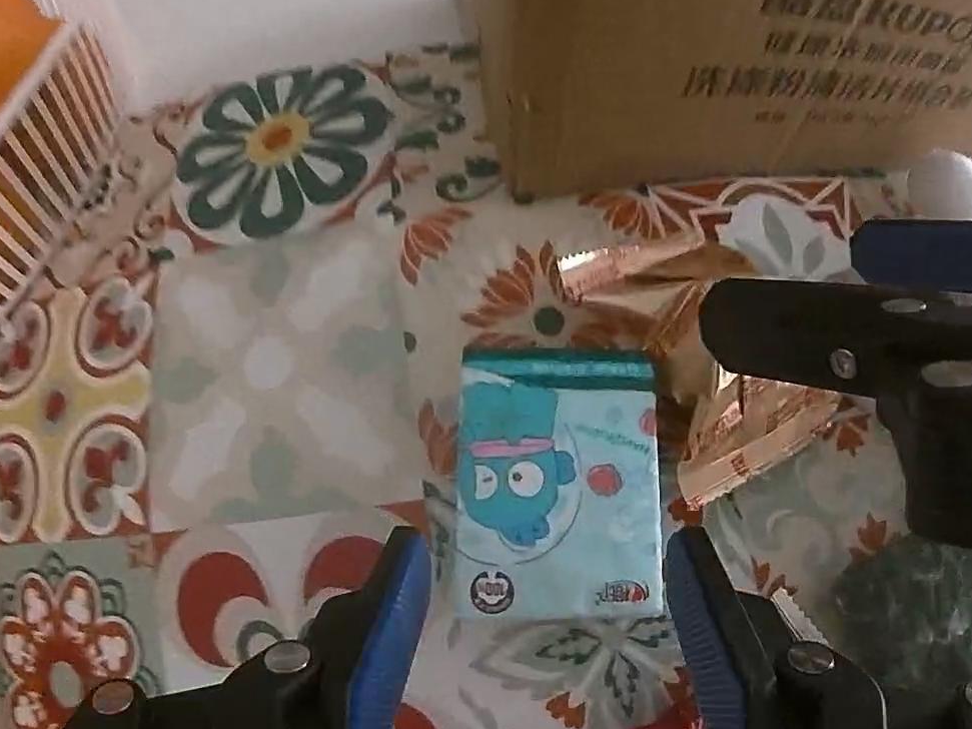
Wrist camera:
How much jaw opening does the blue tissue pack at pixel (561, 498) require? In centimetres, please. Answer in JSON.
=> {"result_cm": 5.2}
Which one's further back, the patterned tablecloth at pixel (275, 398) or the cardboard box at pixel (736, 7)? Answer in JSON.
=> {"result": "patterned tablecloth"}
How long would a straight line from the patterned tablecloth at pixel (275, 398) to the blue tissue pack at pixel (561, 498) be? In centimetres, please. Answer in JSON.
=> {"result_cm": 9.9}
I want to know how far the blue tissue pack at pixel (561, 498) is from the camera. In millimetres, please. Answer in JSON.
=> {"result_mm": 152}
